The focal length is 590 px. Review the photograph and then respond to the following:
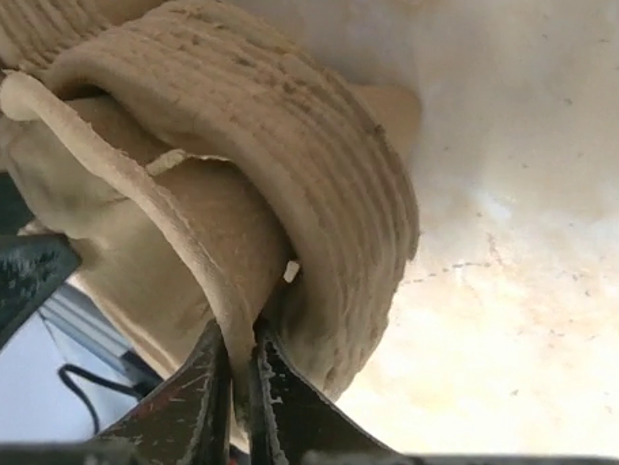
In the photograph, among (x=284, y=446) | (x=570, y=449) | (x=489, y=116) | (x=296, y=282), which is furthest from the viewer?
(x=570, y=449)

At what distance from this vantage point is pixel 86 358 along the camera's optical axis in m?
0.624

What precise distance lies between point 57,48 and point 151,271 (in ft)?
0.240

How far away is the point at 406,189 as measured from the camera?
0.148 m

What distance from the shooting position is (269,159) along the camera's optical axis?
11.8cm

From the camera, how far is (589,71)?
0.138 metres

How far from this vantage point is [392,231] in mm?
145

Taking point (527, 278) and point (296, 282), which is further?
point (527, 278)

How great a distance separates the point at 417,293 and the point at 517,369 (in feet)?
0.137

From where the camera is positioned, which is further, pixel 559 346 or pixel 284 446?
pixel 559 346

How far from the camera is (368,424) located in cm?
29.1

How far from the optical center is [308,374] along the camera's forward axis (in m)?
0.133

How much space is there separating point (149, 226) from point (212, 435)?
0.389 ft

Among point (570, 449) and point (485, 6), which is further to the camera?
point (570, 449)

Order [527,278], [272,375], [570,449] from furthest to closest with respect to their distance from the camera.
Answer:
[570,449] → [527,278] → [272,375]

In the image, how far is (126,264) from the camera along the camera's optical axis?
19.0 centimetres

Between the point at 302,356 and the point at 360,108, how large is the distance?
0.193 feet

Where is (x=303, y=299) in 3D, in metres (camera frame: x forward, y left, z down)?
(0.128, 0.002, 0.015)

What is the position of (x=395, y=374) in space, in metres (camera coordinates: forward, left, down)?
(0.253, -0.036, 0.060)

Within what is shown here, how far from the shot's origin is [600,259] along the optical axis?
161mm

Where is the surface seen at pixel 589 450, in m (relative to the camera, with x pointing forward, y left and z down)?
(0.203, -0.094, 0.073)

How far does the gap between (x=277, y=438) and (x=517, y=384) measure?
0.507 feet

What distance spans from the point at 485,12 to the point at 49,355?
2.192 feet
